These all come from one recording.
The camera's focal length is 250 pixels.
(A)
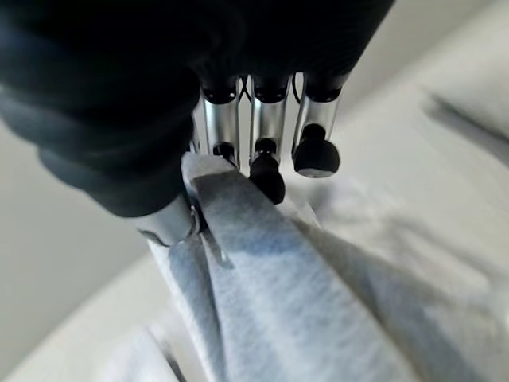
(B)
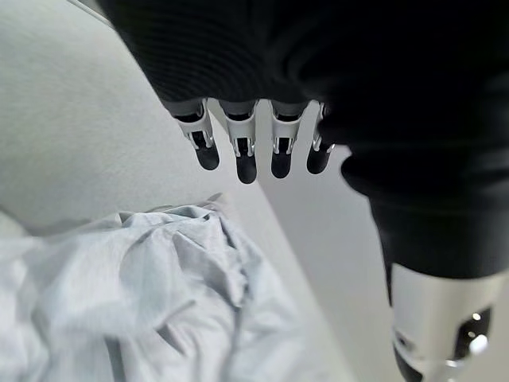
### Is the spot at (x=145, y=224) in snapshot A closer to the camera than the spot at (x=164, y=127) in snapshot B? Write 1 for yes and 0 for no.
1

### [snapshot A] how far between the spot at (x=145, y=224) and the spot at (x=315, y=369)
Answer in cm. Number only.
7.1

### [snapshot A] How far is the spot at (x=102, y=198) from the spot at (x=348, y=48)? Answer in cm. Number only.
7.6

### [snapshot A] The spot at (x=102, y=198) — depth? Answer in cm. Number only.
6.7

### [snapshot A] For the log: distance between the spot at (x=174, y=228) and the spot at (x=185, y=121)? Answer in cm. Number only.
4.3

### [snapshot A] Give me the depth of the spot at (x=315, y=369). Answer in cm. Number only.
7.9

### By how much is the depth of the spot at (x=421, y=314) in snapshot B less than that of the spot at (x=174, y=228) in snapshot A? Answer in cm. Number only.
2.9

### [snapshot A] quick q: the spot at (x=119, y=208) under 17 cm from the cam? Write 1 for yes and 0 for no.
1

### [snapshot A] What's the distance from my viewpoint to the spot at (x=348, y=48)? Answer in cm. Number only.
6.7

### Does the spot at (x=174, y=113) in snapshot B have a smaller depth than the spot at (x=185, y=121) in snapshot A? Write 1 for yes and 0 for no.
0

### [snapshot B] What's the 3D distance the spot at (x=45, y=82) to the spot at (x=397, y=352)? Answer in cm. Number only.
40.6

